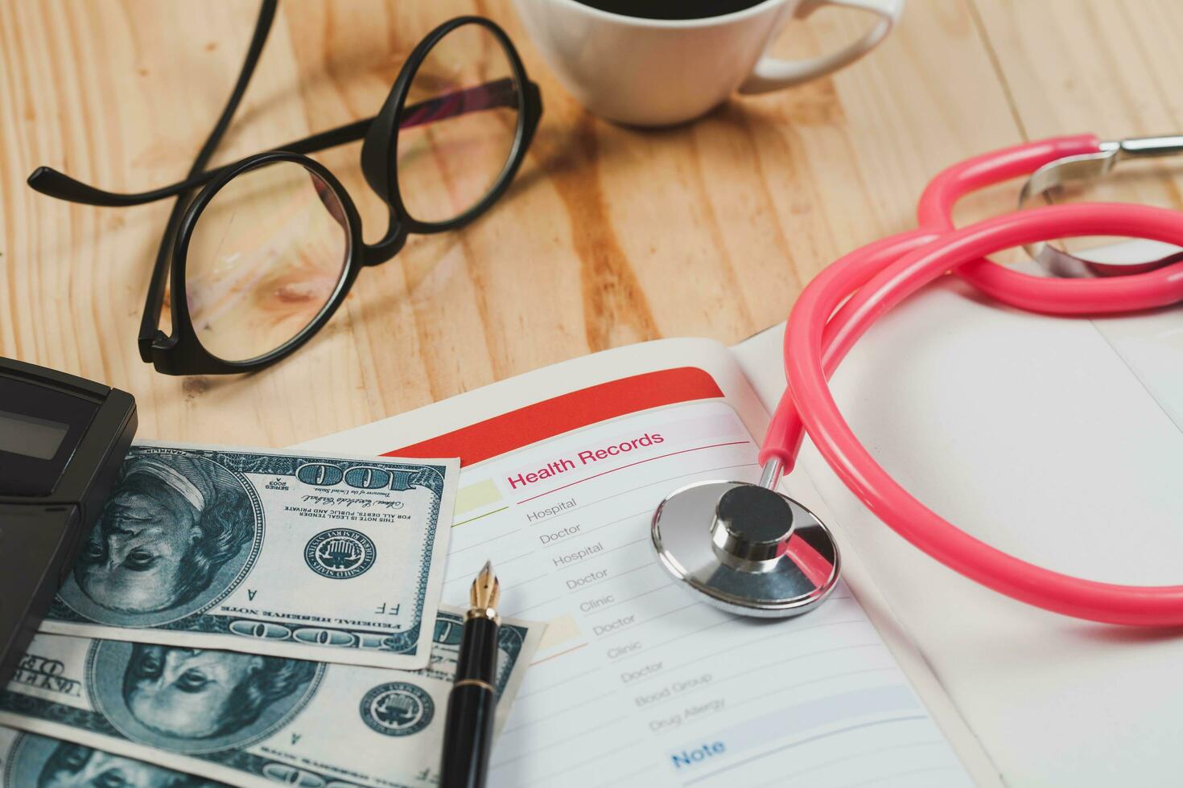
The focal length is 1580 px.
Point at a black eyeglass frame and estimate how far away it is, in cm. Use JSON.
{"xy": [359, 253], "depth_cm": 43.4}
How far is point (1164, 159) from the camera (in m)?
0.489
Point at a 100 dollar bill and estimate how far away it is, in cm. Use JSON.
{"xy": [267, 556], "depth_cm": 37.6}
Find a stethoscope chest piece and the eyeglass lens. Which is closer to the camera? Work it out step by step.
Stethoscope chest piece: at (747, 547), depth: about 37.0 cm
Eyeglass lens: at (457, 125), depth: about 47.6 cm
Comparison: 37.0 < 47.6
Answer: stethoscope chest piece
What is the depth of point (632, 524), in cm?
38.4
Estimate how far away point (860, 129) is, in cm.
49.4
